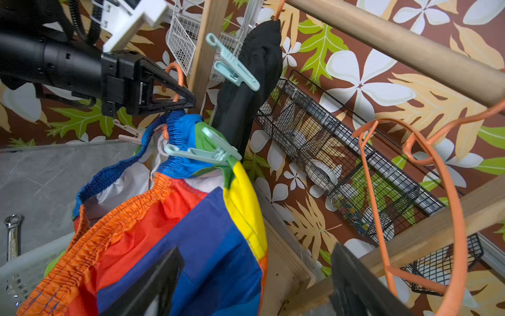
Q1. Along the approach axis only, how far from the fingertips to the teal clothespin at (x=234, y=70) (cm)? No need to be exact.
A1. Around 17 cm

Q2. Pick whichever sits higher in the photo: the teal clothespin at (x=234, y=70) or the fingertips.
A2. The teal clothespin at (x=234, y=70)

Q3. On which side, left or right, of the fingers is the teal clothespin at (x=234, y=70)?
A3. Left

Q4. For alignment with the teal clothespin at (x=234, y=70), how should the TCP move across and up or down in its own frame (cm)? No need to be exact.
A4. Left by 3 cm; up by 8 cm

